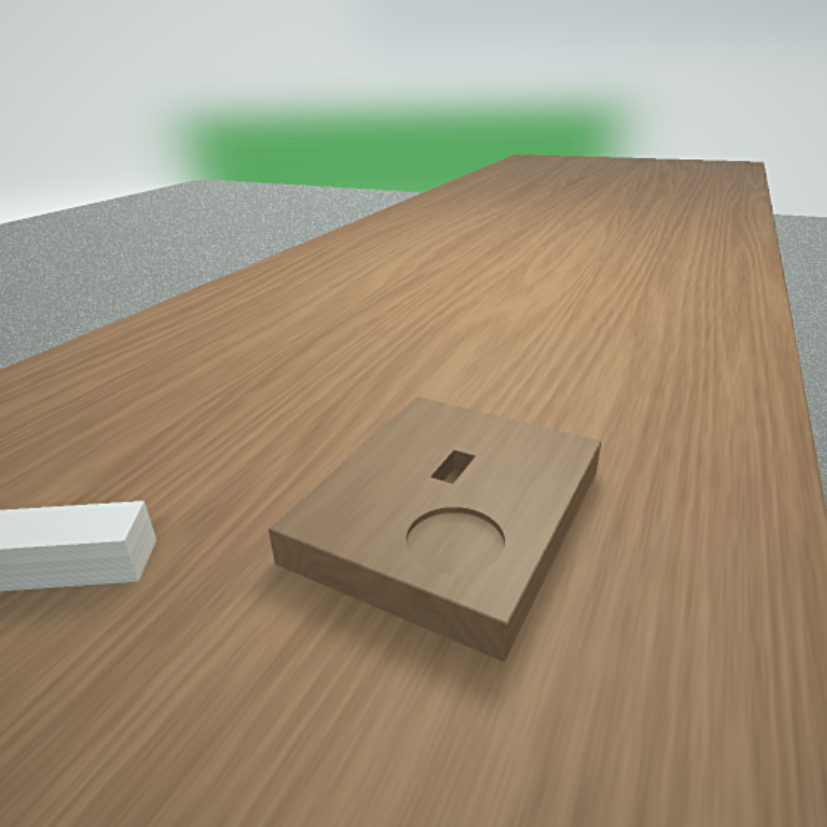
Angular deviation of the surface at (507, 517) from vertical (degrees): 90
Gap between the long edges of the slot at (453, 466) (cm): 1
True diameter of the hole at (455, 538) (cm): 4
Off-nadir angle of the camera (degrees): 60
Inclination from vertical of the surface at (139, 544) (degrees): 0
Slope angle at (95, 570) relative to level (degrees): 90
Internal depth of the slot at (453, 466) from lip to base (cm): 1
